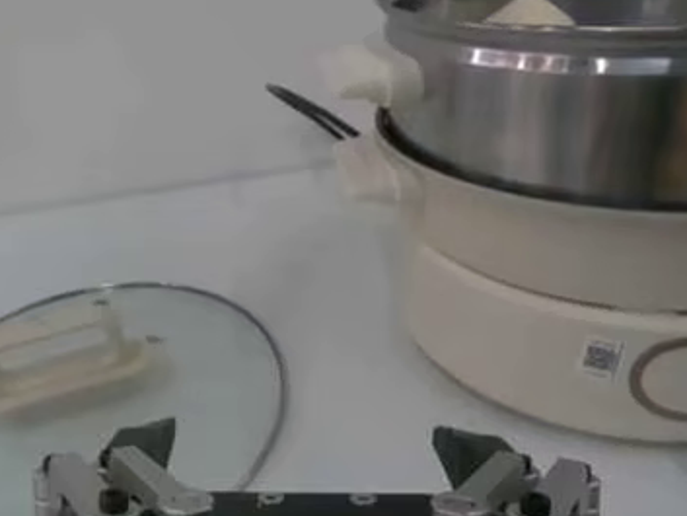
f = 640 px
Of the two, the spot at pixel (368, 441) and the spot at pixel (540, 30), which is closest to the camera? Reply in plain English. That would be the spot at pixel (540, 30).
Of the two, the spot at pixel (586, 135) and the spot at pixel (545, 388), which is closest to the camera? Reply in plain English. That would be the spot at pixel (586, 135).
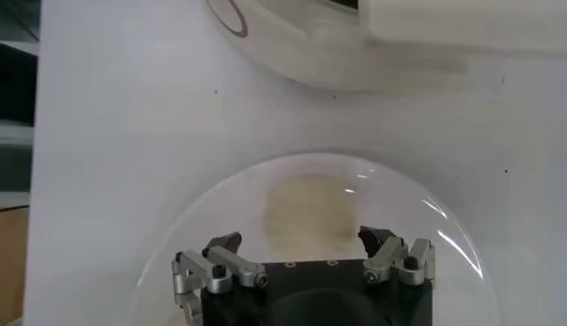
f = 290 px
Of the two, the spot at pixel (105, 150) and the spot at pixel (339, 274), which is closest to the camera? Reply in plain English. That would be the spot at pixel (339, 274).
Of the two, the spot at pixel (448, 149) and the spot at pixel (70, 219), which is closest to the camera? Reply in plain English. That would be the spot at pixel (70, 219).
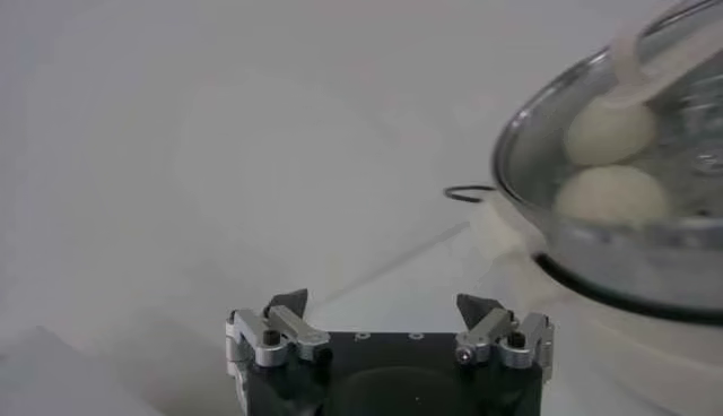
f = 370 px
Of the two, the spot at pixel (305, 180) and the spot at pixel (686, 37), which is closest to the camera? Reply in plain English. That would be the spot at pixel (686, 37).
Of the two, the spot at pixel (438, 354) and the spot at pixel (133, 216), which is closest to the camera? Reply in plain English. That would be the spot at pixel (438, 354).
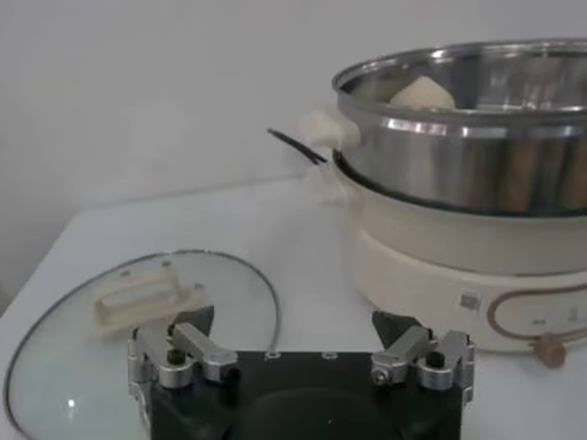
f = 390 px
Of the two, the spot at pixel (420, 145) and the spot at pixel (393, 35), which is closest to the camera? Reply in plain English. That would be the spot at pixel (420, 145).
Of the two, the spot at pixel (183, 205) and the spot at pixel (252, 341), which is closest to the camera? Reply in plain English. That would be the spot at pixel (252, 341).
